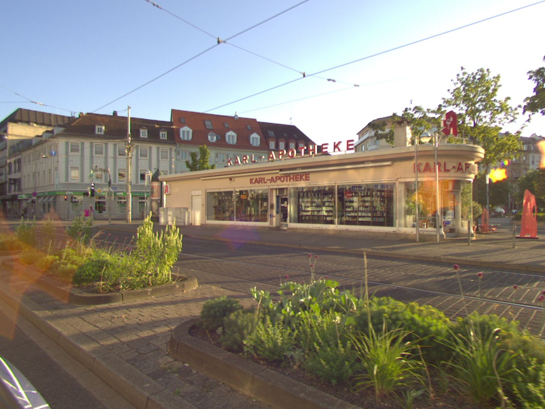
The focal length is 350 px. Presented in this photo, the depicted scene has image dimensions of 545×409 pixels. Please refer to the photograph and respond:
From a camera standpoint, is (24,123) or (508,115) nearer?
(508,115)

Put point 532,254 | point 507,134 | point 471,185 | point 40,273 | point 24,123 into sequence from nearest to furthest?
point 40,273 → point 532,254 → point 471,185 → point 507,134 → point 24,123

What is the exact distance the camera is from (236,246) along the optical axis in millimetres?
13750

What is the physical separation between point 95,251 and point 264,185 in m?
14.2

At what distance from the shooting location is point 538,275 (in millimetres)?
7421

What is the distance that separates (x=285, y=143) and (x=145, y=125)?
23.4m

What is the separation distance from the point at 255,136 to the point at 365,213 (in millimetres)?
29567

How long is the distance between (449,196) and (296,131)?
2091 inches

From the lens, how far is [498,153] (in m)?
19.6

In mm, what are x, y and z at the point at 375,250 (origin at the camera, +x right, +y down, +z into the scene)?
(3449, 1494, 11627)

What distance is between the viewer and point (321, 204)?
49353 mm

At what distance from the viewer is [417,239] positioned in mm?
14255

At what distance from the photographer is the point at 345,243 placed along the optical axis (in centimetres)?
1452

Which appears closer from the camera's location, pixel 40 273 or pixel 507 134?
pixel 40 273

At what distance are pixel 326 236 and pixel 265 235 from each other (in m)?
3.35

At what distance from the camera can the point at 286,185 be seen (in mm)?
20575

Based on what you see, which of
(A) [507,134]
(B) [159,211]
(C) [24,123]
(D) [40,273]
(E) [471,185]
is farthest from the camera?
(C) [24,123]

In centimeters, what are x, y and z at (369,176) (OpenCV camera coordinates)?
(470, -133, 1671)

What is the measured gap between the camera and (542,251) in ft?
35.8

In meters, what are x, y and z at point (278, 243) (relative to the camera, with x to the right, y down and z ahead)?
(0.23, 1.47, 13.64)

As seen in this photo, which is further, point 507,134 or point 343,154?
point 507,134

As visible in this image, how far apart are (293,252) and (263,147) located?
5020 cm

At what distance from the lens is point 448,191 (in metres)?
15.7
